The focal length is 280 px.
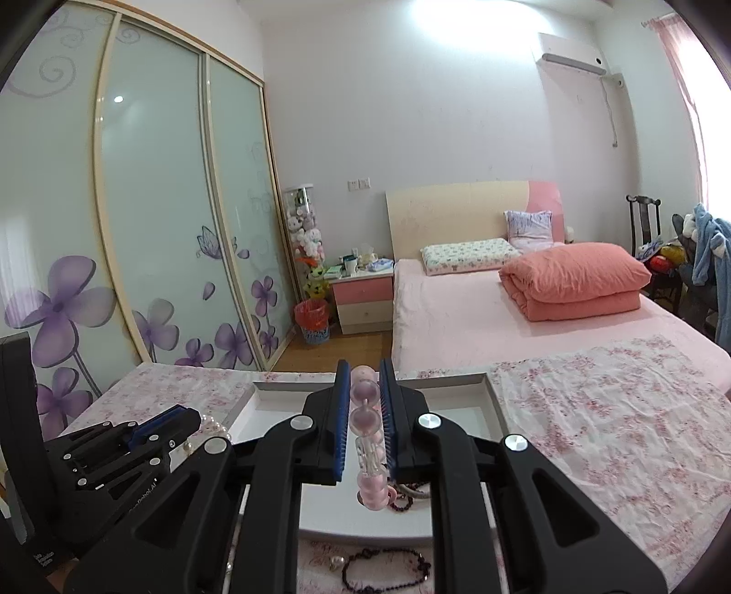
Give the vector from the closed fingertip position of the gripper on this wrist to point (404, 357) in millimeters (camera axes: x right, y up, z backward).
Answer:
(141, -185, -872)

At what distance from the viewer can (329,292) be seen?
218.4 cm

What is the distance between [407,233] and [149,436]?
2.125m

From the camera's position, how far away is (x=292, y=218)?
2055 millimetres

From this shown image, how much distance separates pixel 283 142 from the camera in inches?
80.56

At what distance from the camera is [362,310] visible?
2.071m

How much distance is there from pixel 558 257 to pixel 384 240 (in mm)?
1421

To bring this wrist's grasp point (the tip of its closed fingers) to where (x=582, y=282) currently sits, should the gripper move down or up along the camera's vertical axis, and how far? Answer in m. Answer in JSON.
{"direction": "up", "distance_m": 0.093}

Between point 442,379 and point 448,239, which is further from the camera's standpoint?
point 448,239

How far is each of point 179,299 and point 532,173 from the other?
2.593 meters

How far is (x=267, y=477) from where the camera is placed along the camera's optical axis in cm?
5.5

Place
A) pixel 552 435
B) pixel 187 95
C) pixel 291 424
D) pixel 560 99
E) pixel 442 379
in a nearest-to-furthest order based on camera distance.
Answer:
pixel 291 424 < pixel 552 435 < pixel 442 379 < pixel 187 95 < pixel 560 99

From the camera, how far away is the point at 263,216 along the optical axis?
77.47 inches

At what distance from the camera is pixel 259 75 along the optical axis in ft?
5.753

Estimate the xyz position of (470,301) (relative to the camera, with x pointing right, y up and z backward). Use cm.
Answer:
(52.1, -2.4, -132.6)

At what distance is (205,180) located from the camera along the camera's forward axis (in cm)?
131.0

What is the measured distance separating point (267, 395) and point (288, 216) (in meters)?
1.917

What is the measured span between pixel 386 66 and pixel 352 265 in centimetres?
171.4

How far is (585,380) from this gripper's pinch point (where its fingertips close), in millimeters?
354

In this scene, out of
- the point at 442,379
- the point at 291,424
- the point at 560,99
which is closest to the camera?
the point at 291,424

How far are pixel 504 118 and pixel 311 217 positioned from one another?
1.796 m

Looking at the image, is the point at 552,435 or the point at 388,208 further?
the point at 388,208

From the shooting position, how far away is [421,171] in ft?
6.620

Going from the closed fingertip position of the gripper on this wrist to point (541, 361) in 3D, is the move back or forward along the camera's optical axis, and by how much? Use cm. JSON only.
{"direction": "forward", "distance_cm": 23.1}

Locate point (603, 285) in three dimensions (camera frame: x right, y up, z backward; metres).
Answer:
(0.993, 0.044, -0.864)

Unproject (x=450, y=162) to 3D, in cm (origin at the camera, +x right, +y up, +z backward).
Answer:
(66.5, 104.4, -196.2)

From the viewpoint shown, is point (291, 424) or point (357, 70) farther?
point (357, 70)
